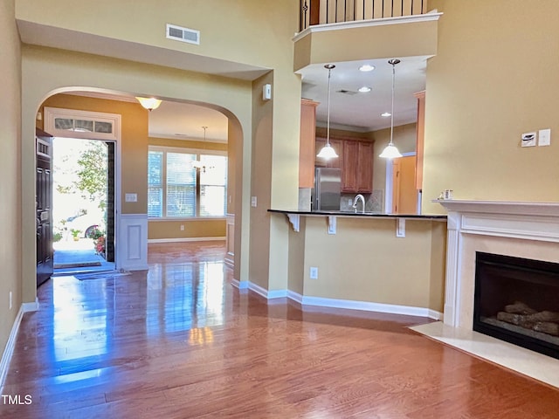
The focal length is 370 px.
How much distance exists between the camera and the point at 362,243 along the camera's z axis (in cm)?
396

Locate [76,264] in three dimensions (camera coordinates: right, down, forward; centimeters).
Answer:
(-350, 94, 638)

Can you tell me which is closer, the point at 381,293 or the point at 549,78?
the point at 549,78

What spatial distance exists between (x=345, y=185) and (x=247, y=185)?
10.1 ft

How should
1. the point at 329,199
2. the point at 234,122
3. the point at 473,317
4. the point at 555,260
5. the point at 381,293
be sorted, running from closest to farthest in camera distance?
the point at 555,260 < the point at 473,317 < the point at 381,293 < the point at 234,122 < the point at 329,199

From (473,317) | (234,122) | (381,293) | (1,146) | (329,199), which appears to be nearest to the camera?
(1,146)

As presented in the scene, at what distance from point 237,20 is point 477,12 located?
2.34 meters

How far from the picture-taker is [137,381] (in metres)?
2.35

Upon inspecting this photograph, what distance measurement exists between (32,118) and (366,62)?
135 inches

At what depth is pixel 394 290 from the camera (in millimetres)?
3869

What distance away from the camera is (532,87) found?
300cm

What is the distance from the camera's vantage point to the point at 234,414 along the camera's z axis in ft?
6.61

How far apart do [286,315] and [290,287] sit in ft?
2.32

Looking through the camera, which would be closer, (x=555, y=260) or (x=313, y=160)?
(x=555, y=260)

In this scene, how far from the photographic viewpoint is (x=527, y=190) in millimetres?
3029

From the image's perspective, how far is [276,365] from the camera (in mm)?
2619

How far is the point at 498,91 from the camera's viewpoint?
10.6 ft

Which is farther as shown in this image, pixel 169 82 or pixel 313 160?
pixel 313 160

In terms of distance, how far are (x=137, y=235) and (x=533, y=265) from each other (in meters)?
5.29

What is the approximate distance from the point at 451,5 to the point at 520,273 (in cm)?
260

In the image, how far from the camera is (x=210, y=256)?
7.54 m

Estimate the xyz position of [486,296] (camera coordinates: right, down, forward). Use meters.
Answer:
(1.84, 0.77, 3.28)

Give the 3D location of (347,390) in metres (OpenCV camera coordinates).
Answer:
(0.42, 1.12, 2.29)
